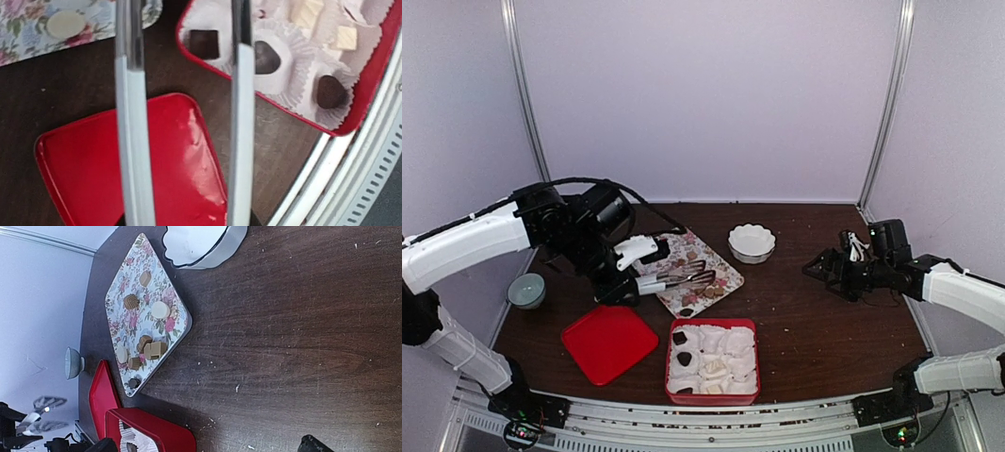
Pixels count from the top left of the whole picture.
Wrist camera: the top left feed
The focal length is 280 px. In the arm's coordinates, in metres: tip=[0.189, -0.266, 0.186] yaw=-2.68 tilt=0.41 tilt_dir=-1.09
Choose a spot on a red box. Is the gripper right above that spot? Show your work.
Red box: pixel (388, 32)
Where the gripper would land: (189, 124)
Offset right in the image ≈ 0.195 m
Offset up in the image ≈ 0.092 m
Image right, in the arm's axes = (cos(yaw), sin(yaw)) = (cos(-2.68), sin(-2.68)) = (-0.895, -0.445)
Image up, in the arm's axes = (-sin(yaw), cos(yaw)) = (0.445, -0.895)
Move = offset right × image right + offset up × image up = 0.195 × (-0.895, -0.445) + 0.092 × (0.445, -0.895) = (-0.134, -0.169) m
New position = tip + move = (0.189, -0.266) + (-0.134, -0.169) = (0.055, -0.435) m
Distance to move = √((-0.134)² + (-0.169)²) = 0.216 m
Lined up (within 0.02 m)? 0.216 ≥ 0.02, so no
